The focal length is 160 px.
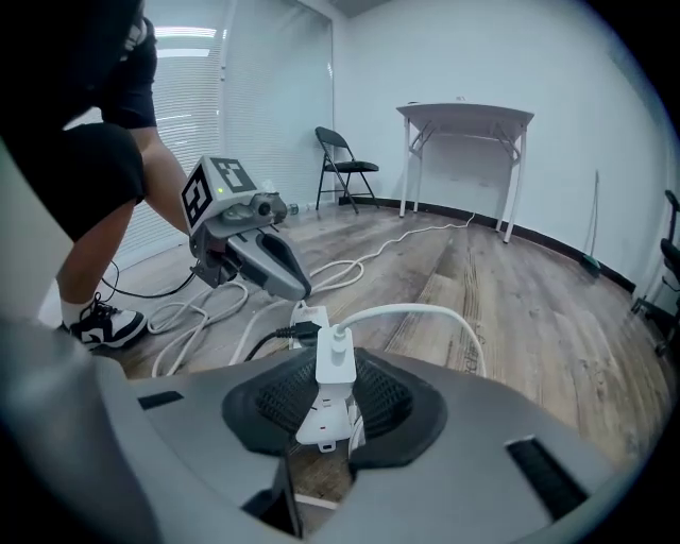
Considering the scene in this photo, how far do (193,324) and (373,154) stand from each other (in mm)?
1958

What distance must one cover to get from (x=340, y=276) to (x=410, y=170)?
1516 mm

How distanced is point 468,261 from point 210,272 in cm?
72.9

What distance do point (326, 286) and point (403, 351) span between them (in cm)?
22.5

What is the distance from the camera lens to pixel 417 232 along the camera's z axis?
0.810 metres

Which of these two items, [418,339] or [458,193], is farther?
[458,193]

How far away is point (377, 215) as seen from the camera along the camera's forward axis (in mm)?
1231

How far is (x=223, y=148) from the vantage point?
0.839 metres

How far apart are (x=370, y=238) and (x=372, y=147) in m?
1.410

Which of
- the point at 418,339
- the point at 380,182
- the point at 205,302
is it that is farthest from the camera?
the point at 380,182

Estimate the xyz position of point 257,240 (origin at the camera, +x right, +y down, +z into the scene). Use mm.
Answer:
(-94, -32, 179)

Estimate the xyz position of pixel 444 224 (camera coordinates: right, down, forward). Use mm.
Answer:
(782, -309, 1009)

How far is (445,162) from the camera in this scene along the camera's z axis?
3.624ft

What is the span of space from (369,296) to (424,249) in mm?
401

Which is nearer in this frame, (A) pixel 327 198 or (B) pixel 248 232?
(B) pixel 248 232

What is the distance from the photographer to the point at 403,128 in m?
1.194

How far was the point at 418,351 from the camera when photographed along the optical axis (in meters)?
0.227

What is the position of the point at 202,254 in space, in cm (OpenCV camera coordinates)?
(-15.0, -1.5, 15.0)

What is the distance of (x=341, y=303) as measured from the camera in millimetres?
336

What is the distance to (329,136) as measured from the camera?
4.324 ft

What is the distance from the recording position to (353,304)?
331 millimetres

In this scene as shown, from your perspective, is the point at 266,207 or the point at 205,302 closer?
the point at 266,207

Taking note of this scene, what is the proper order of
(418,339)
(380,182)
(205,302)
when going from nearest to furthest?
(418,339), (205,302), (380,182)
